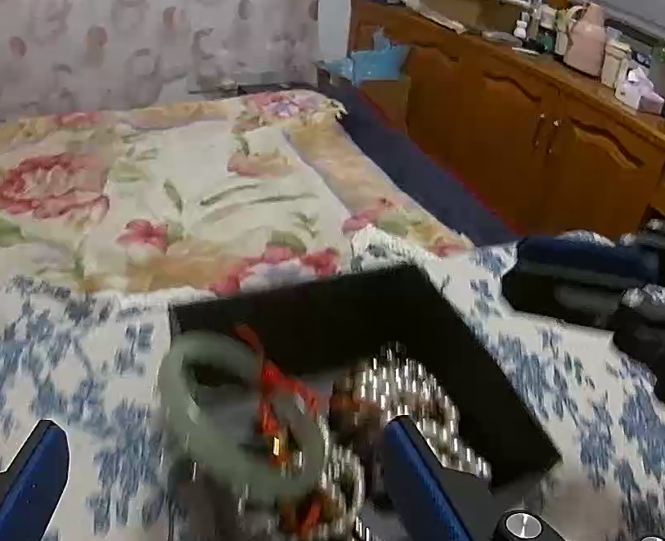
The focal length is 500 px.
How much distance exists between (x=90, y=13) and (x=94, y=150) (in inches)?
36.90

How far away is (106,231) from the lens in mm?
781

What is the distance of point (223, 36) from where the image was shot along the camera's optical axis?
1.862m

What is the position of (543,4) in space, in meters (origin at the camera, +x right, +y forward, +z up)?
(0.865, 1.634, 1.008)

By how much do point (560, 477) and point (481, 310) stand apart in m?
0.127

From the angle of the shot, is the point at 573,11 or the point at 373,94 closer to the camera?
the point at 573,11

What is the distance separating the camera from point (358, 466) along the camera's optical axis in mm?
199

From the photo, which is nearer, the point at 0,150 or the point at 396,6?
the point at 0,150

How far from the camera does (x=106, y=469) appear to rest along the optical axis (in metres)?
0.197

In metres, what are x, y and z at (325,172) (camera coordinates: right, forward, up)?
(-0.010, 1.068, 0.209)

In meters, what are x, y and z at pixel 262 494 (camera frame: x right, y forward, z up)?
(-0.020, 0.147, -0.071)

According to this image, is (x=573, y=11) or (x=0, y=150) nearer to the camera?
(x=0, y=150)

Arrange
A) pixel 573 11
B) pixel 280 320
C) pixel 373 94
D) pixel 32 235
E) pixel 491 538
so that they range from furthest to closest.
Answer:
pixel 373 94
pixel 573 11
pixel 32 235
pixel 280 320
pixel 491 538

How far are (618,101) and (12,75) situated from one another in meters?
2.061

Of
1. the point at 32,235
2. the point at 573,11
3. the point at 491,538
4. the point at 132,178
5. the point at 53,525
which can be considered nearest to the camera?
the point at 491,538

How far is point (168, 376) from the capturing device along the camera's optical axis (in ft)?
0.516

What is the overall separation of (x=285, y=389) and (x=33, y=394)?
132 millimetres

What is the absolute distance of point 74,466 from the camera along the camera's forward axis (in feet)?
0.634

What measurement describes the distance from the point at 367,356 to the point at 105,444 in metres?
0.144

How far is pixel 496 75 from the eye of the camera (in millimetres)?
1521

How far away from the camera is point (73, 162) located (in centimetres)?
96.8

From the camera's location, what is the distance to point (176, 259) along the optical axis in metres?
0.746

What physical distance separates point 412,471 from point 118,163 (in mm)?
1044
